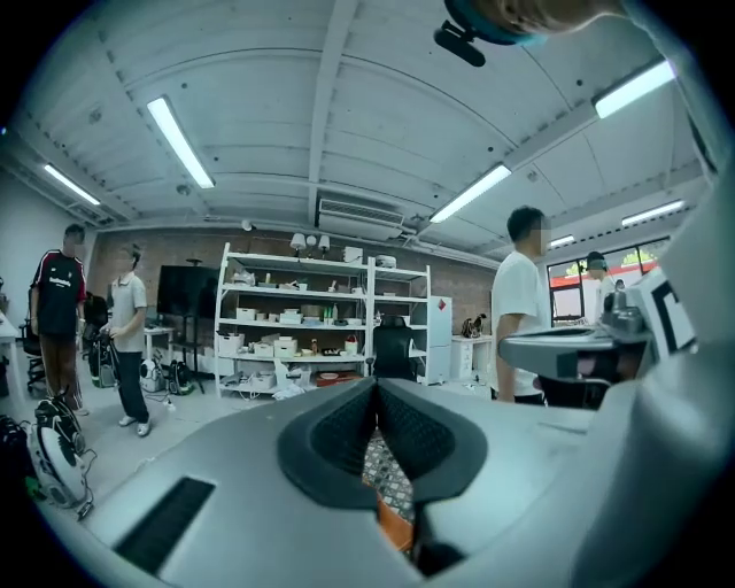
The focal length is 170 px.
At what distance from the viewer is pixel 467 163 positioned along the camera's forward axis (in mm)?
1541

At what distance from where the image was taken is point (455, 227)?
2.987m

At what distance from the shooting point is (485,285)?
3938 mm

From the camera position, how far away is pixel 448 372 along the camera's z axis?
104.42 inches

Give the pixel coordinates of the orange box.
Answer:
[396, 527]

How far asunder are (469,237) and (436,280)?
46.54 inches

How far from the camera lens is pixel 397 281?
314.7 cm

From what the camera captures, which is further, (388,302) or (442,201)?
(388,302)

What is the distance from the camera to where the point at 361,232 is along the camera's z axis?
2.782 m

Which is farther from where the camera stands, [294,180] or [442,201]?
[442,201]

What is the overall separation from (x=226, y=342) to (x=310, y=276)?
1517 mm

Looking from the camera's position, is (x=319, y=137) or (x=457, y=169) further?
(x=457, y=169)

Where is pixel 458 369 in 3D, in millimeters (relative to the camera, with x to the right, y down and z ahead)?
(1626, 1395, 2824)

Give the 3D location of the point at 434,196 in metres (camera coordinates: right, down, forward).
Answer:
(0.927, -1.377, 2.213)

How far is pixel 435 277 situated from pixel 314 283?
238.6cm

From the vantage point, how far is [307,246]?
7.663 feet

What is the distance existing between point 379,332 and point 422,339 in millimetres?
824

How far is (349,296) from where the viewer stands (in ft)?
7.322
